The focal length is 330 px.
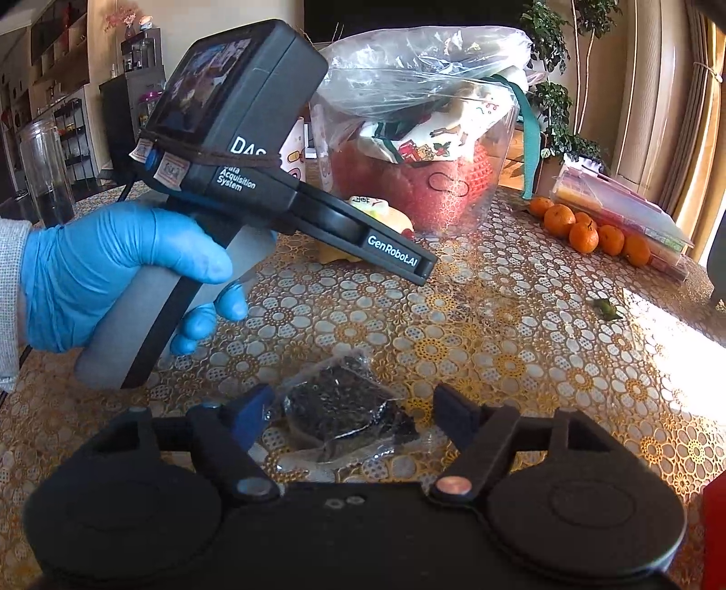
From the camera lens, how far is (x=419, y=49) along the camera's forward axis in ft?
0.777

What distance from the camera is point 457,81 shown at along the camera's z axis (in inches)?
9.21

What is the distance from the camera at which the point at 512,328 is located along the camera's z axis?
0.674 feet

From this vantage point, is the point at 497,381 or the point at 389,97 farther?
the point at 389,97

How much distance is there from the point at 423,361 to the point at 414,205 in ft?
0.500

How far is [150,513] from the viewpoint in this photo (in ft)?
0.138

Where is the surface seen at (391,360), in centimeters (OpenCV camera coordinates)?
(2.0, 2.8, 18.5)

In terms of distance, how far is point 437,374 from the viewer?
17.7 centimetres

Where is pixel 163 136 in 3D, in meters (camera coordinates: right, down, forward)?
(-0.071, -0.064, 0.098)

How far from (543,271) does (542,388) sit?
0.136 m

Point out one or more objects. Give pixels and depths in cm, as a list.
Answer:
- table (522, 345): 19.3 cm
- wrapped dark packet (343, 415): 13.3 cm

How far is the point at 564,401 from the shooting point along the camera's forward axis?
15.8 cm

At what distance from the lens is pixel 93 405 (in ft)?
0.488

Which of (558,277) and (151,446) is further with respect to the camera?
(558,277)

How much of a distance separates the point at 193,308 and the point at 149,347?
0.032 m

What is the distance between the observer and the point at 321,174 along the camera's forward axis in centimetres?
32.4

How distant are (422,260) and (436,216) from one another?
129 millimetres
